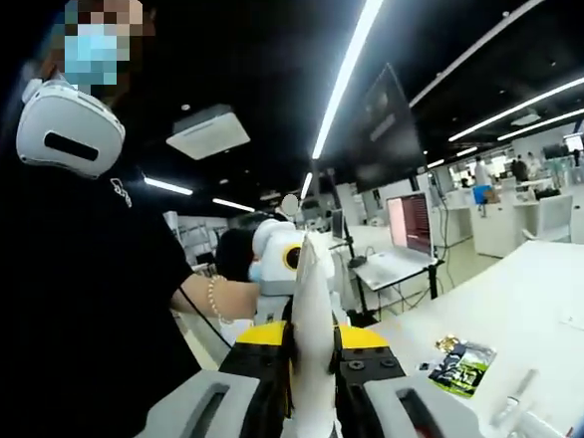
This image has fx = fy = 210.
Depth-wise, of point (195, 124) and the white tube at pixel (313, 352), the nearer is the white tube at pixel (313, 352).
The distance from the camera to point (409, 69) is 2003 millimetres.
Point (341, 357) is at a depth of 73 millimetres.
In this image, the depth of point (350, 80) is roughly 2294 millimetres.
Taking depth into account, the white tube at pixel (313, 352) and point (370, 338) are 28 millimetres apart.
When point (447, 378) and point (301, 308) are compared by camera distance, the farther is point (447, 378).
From where the picture was taken, point (370, 338) is about 82 millimetres away.
